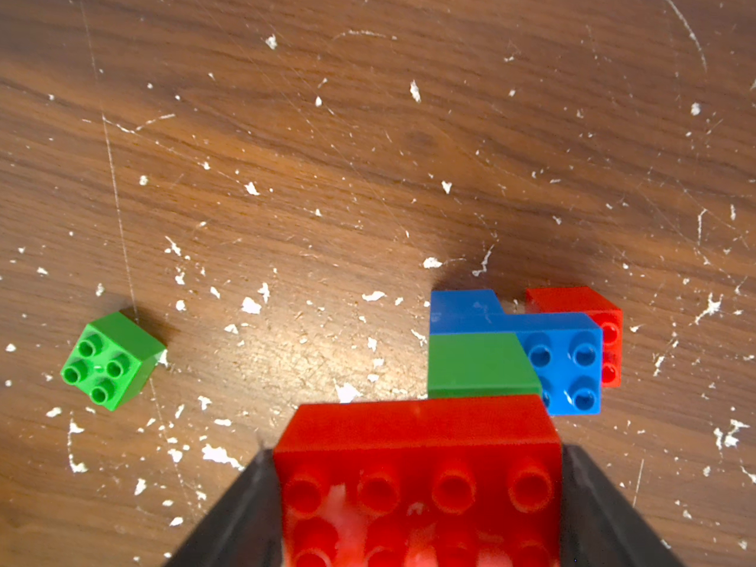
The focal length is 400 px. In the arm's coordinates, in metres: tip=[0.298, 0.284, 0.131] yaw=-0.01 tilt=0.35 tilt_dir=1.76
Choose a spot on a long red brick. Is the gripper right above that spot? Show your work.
Long red brick: pixel (417, 511)
Spot straight below the gripper: (411, 475)
Error right in the image ≈ 0.002 m
Error up in the image ≈ 0.001 m
Image right, in the arm's axes = (cos(yaw), sin(yaw)) = (cos(-0.01), sin(-0.01)) = (1.000, -0.010)
Image up, in the arm's axes = (-sin(yaw), cos(yaw)) = (0.010, 1.000)
Move = error right × image right + error up × image up = 0.002 × (1.000, -0.010) + 0.001 × (0.010, 1.000) = (0.002, 0.001) m
Goal = tip + move = (0.298, 0.284) + (0.002, 0.001) = (0.300, 0.285) m
Distance to move = √(0.002² + 0.001²) = 0.002 m
Lined up (within 0.02 m)? 0.002 < 0.02, so yes
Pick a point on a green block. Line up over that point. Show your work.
Green block: pixel (478, 363)
Spot straight below the gripper: (411, 475)
Error right in the image ≈ 0.018 m
Error up in the image ≈ 0.015 m
Image right, in the arm's axes = (cos(yaw), sin(yaw)) = (cos(-0.01), sin(-0.01)) = (1.000, -0.010)
Image up, in the arm's axes = (-sin(yaw), cos(yaw)) = (0.010, 1.000)
Move = error right × image right + error up × image up = 0.018 × (1.000, -0.010) + 0.015 × (0.010, 1.000) = (0.018, 0.015) m
Goal = tip + move = (0.298, 0.284) + (0.018, 0.015) = (0.316, 0.299) m
Distance to move = √(0.018² + 0.015²) = 0.023 m
Lined up before the move (within 0.02 m)? 0.023 ≥ 0.02, so no
